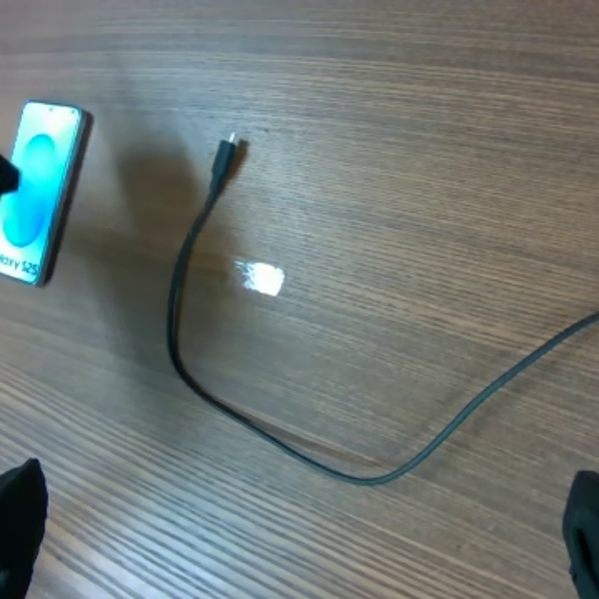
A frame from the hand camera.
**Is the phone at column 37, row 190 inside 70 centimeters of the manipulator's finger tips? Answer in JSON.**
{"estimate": true}

